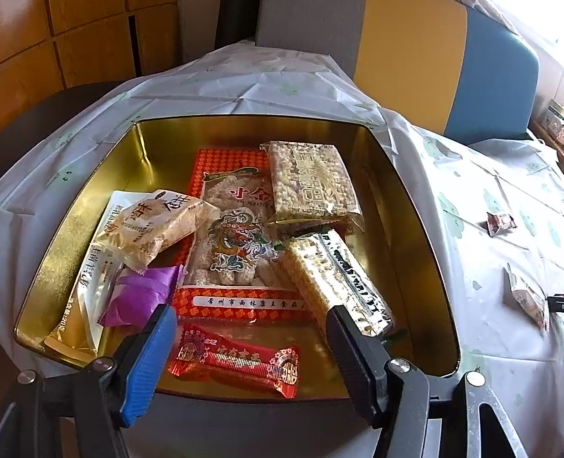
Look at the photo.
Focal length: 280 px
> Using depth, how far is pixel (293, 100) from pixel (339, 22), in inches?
23.9 inches.
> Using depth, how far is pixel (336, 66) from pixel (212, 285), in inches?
32.0 inches.
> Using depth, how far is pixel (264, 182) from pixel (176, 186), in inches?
3.7 inches.
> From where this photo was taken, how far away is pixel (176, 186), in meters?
0.280 meters.
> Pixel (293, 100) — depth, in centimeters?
44.4 centimeters.
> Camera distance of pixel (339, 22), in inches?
29.8 inches.
